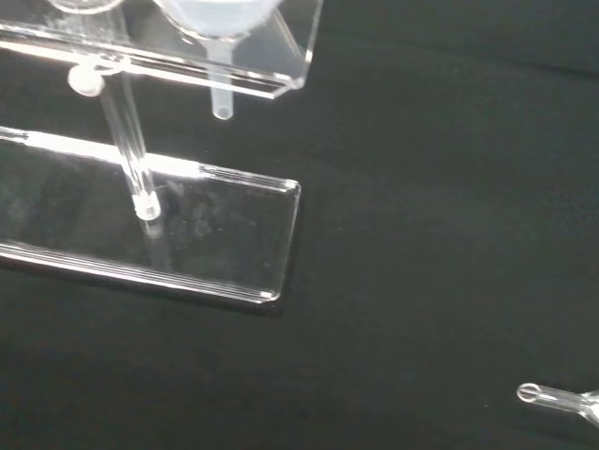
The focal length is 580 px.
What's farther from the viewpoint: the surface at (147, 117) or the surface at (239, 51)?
The surface at (147, 117)
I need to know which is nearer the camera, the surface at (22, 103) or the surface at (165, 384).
The surface at (165, 384)
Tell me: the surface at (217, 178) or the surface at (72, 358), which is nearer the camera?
The surface at (72, 358)
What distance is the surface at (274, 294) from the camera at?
38.3 cm
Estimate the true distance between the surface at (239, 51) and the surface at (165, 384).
20.8 cm
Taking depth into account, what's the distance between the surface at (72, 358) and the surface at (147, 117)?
19.6 cm
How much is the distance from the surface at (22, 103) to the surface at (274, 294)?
25.1 cm
